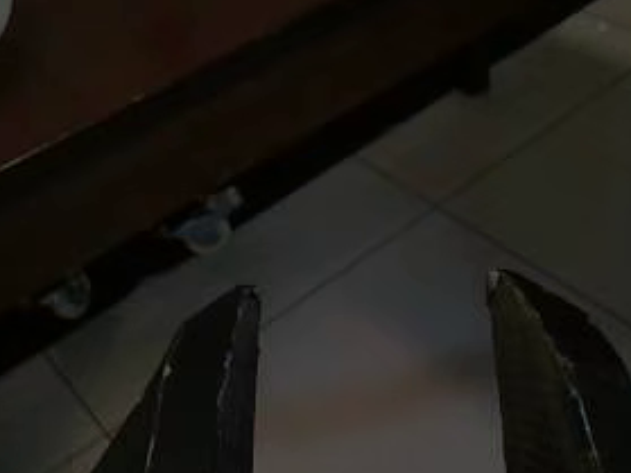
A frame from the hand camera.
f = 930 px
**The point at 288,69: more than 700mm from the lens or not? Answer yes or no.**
No.

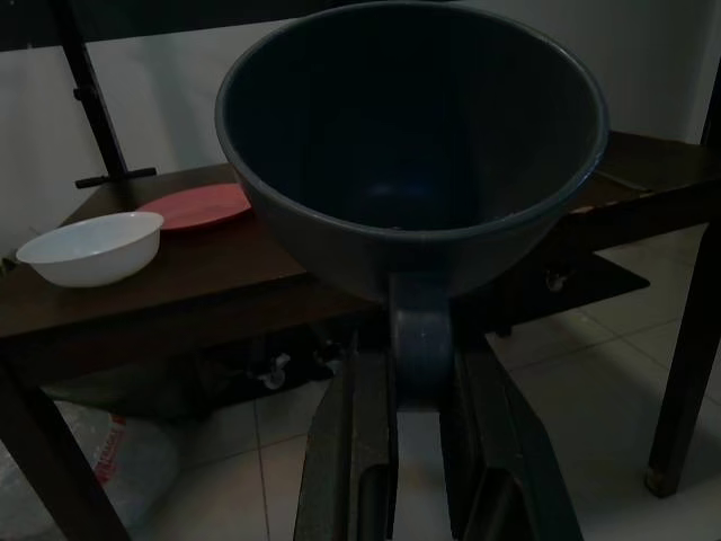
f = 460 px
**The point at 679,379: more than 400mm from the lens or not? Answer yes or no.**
Yes.

